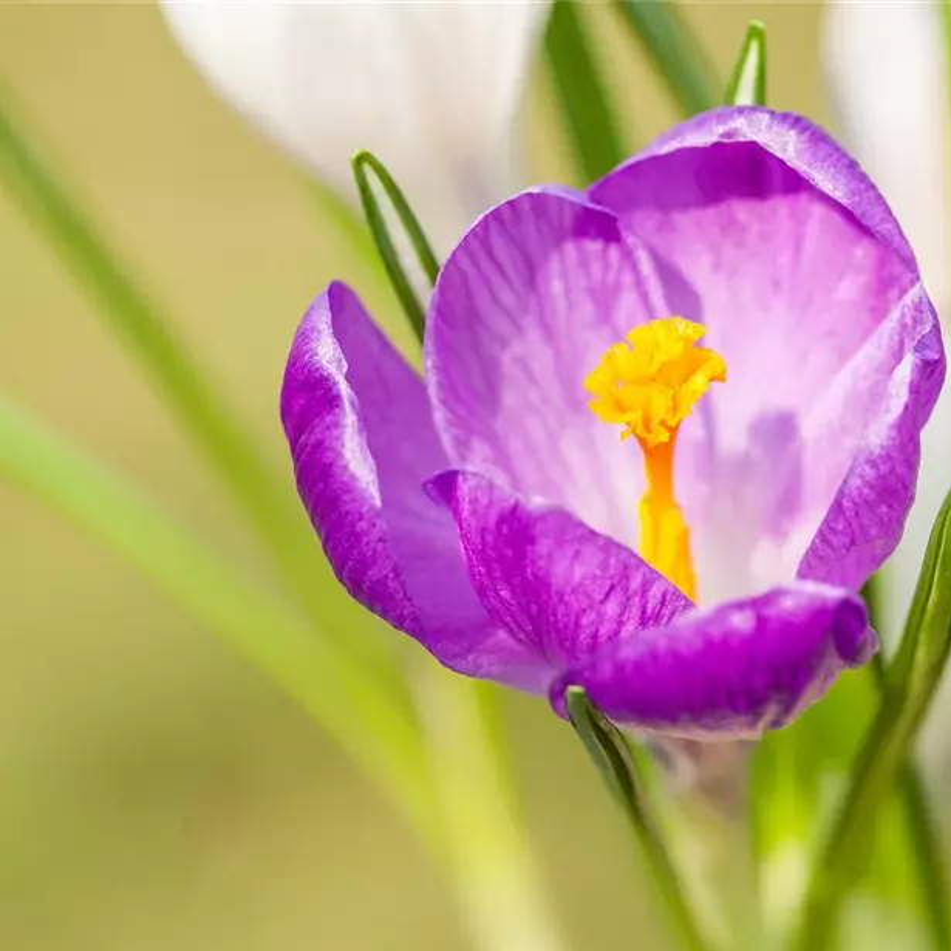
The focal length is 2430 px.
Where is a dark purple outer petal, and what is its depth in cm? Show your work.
Pixel: (384, 487)
Opposite edges: (310, 311), (467, 673)
Span in pixels = sqrt((467 - 310)^2 + (673 - 311)^2) = 395 px
Actual span: about 2.8 cm
Depth = focal length * actual span / span in pixels = 2430 * 2.8 / 395 = 17.2 cm
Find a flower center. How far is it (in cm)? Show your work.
Pixel: (656, 419)
Opposite edges: (653, 320), (687, 596)
Span in pixels = sqrt((687 - 653)^2 + (596 - 320)^2) = 278 px
Actual span: about 2.1 cm
Depth = focal length * actual span / span in pixels = 2430 * 2.1 / 278 = 18.4 cm
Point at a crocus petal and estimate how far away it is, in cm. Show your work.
Pixel: (763, 311)
Opposite edges: (763, 112), (763, 589)
Span in pixels = 589 - 112 = 477 px
Actual span: about 3.7 cm
Depth = focal length * actual span / span in pixels = 2430 * 3.7 / 477 = 18.8 cm
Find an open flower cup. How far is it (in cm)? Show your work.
Pixel: (639, 432)
Opposite edges: (351, 594), (917, 274)
Span in pixels = sqrt((917 - 351)^2 + (594 - 274)^2) = 650 px
Actual span: about 4.9 cm
Depth = focal length * actual span / span in pixels = 2430 * 4.9 / 650 = 18.3 cm
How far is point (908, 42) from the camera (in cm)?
22.5
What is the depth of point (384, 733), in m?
0.246
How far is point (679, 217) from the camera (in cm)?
18.8
